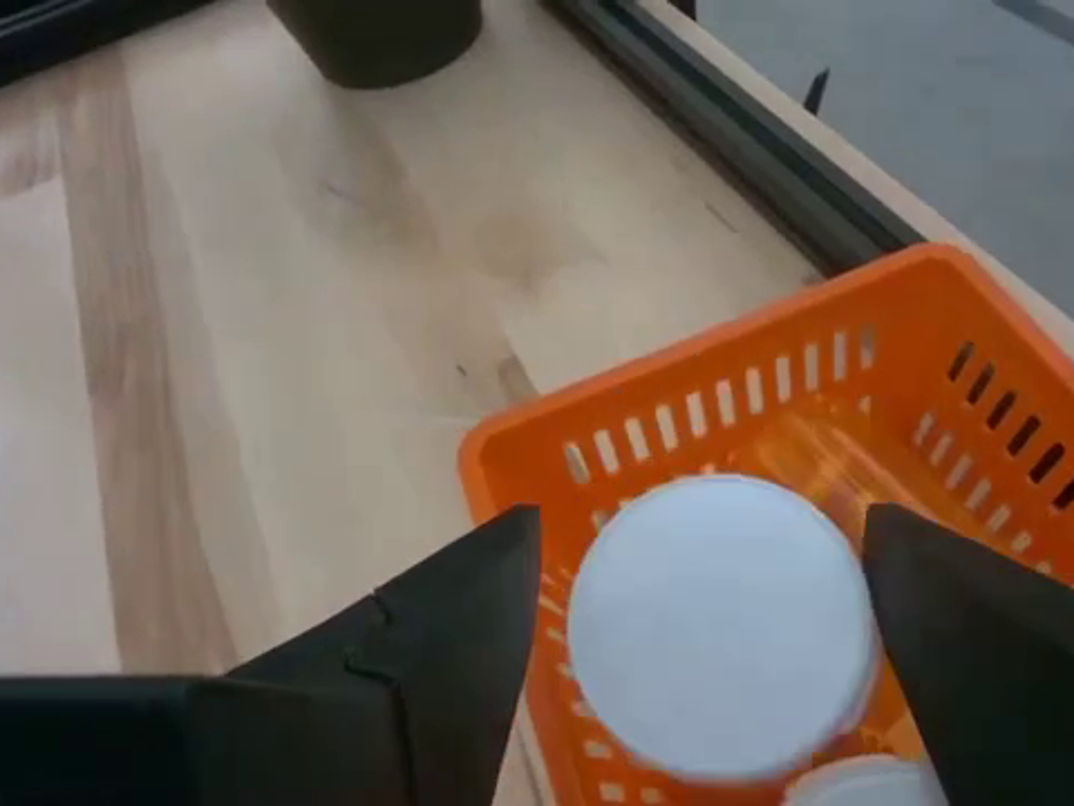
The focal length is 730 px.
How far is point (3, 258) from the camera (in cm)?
29.2
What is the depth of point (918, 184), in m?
1.414
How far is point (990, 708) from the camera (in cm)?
7.6
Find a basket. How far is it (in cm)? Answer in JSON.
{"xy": [909, 339], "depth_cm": 16.0}
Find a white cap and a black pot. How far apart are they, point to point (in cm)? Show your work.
White cap: pixel (719, 605), depth ~ 10.4 cm
Black pot: pixel (377, 43), depth ~ 30.0 cm
Gap in the image plane ~ 21.5 cm
Depth gap = 30.0 - 10.4 = 19.6 cm
Total distance = sqrt(gap in the image plane**2 + depth gap**2) = sqrt(21.5**2 + 19.6**2) = 29.1 cm
